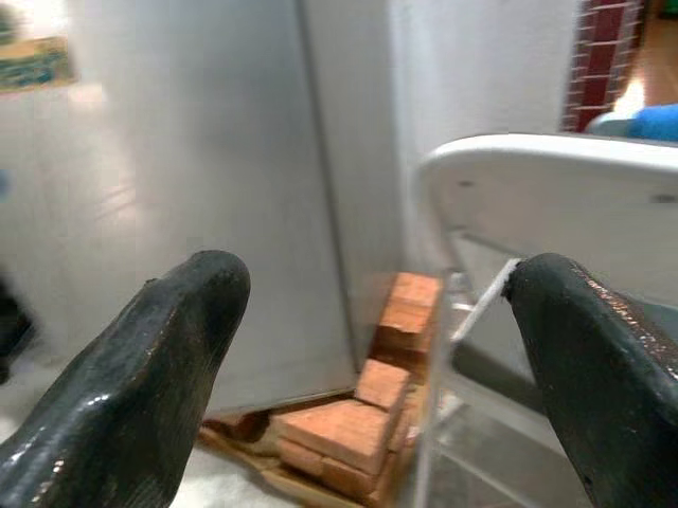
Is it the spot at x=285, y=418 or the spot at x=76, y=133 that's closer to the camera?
spot at x=76, y=133
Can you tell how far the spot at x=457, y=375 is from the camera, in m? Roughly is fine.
0.53
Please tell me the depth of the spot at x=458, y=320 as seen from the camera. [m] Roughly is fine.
0.59
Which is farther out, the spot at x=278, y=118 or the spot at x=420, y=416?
spot at x=420, y=416
